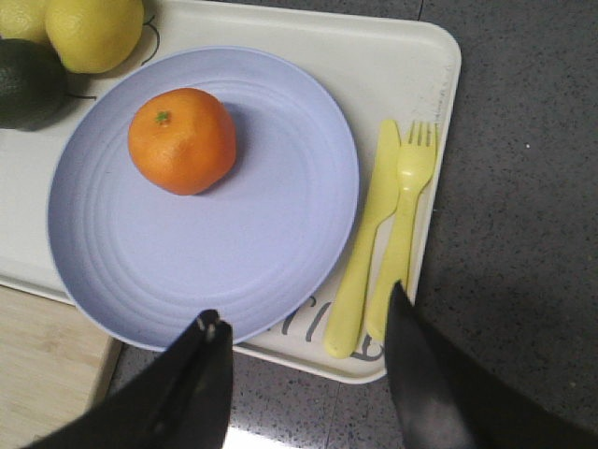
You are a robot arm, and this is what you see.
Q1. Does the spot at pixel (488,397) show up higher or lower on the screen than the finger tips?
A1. Lower.

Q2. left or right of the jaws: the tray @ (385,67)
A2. Right.

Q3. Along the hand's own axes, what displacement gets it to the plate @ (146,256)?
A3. Left 11.4cm, down 7.7cm and forward 20.7cm.

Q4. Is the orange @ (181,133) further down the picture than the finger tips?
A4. No.

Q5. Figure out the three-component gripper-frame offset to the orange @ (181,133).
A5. Left 7.7cm, up 1.6cm and forward 19.2cm.

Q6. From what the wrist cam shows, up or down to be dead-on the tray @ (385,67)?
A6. Up.

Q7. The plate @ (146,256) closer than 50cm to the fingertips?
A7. Yes.

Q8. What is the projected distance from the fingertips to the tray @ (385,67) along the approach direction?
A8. About 27.1cm.

